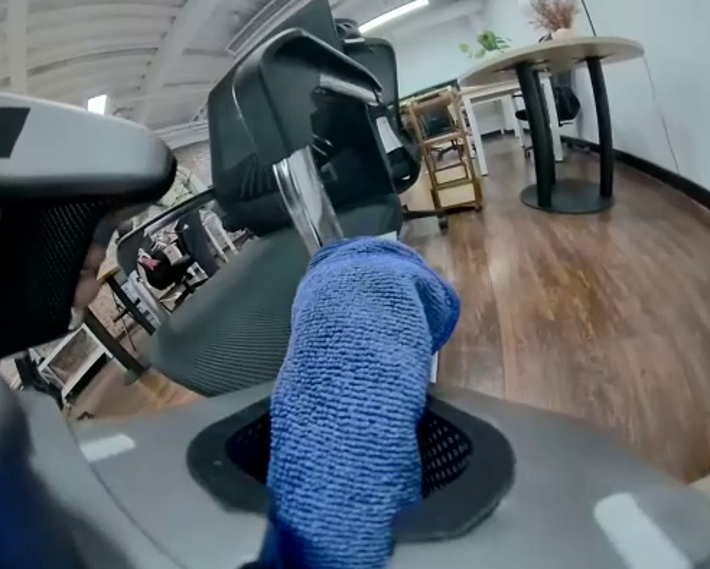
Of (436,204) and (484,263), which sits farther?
(436,204)

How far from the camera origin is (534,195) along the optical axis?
40.54 inches

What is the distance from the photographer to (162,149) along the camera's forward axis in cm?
5.8

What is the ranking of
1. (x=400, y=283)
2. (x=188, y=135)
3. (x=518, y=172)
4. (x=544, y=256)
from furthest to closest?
(x=188, y=135)
(x=518, y=172)
(x=544, y=256)
(x=400, y=283)

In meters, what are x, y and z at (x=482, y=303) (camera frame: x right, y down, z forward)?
(0.418, 0.068, 0.660)

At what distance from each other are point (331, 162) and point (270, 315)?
0.34 m

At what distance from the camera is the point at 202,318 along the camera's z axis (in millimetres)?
311

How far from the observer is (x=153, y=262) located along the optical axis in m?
1.67

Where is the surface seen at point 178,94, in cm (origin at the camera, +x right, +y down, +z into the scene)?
(-288.8, -305.4, 216.8)

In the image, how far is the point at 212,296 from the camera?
1.209 feet

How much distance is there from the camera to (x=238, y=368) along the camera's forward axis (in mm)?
182

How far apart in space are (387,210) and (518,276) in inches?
24.10

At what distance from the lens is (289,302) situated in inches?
9.48

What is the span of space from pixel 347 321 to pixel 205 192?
2.204 ft

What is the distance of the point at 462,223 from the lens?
44.33 inches

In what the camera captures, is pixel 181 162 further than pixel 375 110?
Yes

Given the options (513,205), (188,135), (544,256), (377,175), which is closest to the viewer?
(377,175)

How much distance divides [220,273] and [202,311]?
17.8 centimetres

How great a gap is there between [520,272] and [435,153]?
3973mm

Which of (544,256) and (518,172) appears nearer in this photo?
(544,256)

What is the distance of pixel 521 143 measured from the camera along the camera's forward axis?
6.696 ft

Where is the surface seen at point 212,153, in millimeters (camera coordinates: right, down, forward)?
(-417, -379, 505)

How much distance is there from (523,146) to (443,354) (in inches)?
119.21
